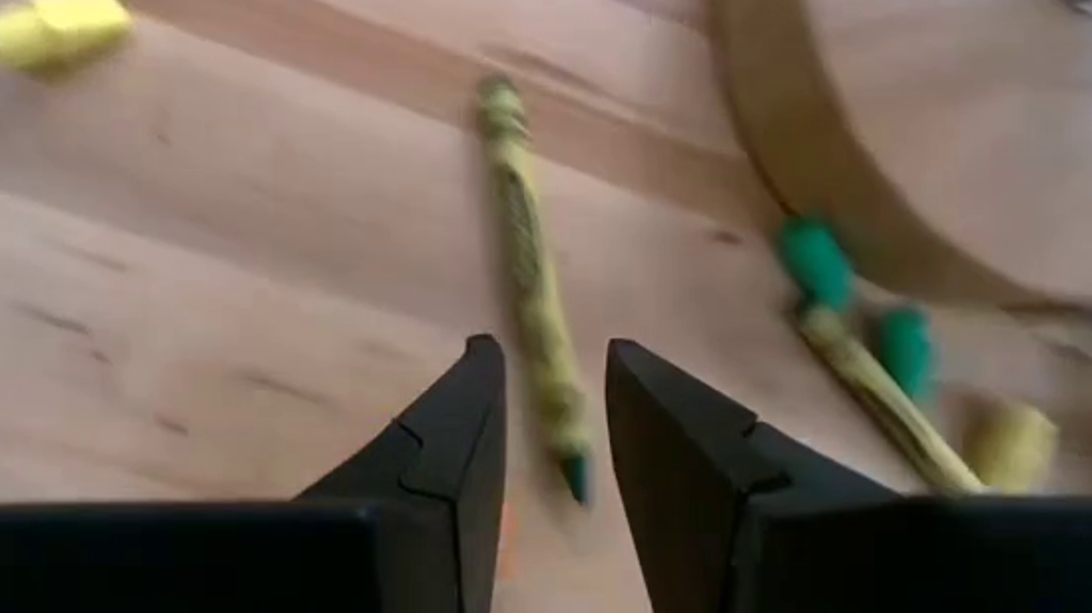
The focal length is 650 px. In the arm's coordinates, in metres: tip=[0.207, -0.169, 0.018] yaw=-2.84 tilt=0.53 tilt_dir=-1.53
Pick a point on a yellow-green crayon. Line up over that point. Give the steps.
Yellow-green crayon: pixel (529, 265)
Where the gripper would land: (531, 360)
Gap right in the picture ≈ 0.000 m
Gap up in the picture ≈ 0.021 m
Picture right, in the arm's axes = (cos(yaw), sin(yaw)) = (cos(-2.84), sin(-2.84)) = (-0.955, -0.297)
Picture up, in the arm's axes = (-sin(yaw), cos(yaw)) = (0.297, -0.955)
Move = gap right × picture right + gap up × picture up = 0.000 × (-0.955, -0.297) + 0.021 × (0.297, -0.955) = (0.006, -0.020) m
Goal = tip + move = (0.207, -0.169) + (0.006, -0.020) = (0.213, -0.189) m
Distance to move = √(0.006² + (-0.020)²) = 0.021 m
Lined up before moving (within 0.02 m)? 0.021 ≥ 0.02, so no
